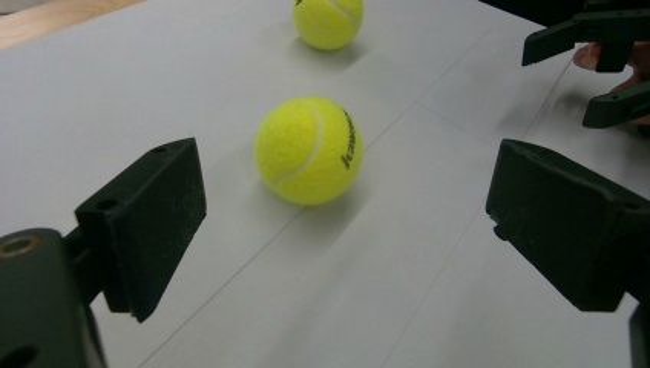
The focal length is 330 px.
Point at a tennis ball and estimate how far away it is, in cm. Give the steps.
Position in the image: (307, 141)
Opposite edges: (284, 102), (332, 198)
Span in pixels = sqrt((332 - 284)^2 + (198 - 102)^2) = 107 px
True span: about 6.2 cm
Depth = focal length * true span / span in pixels = 330 * 6.2 / 107 = 19.1 cm
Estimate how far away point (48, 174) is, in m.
0.216
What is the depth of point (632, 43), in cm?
25.8
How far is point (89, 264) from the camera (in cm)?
6.3
